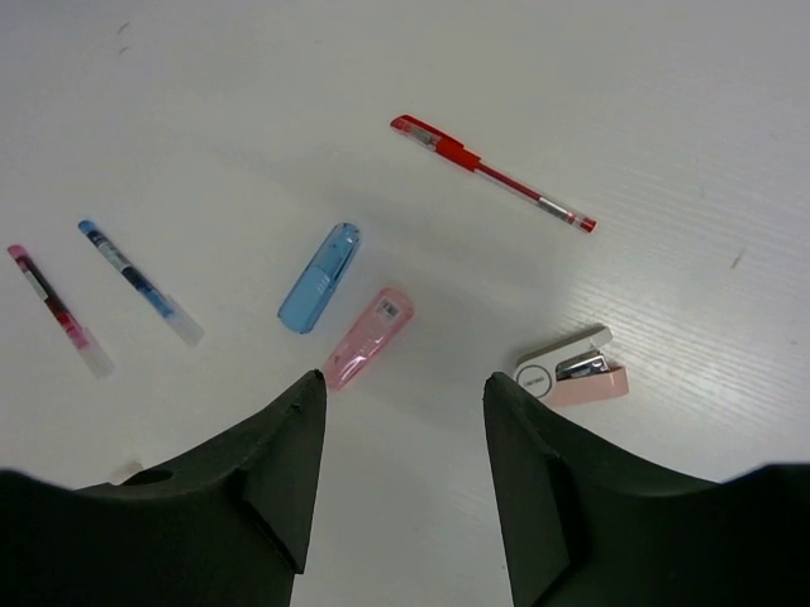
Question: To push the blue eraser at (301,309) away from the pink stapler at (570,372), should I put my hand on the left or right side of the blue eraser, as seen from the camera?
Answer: right

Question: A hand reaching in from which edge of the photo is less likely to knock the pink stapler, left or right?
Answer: left

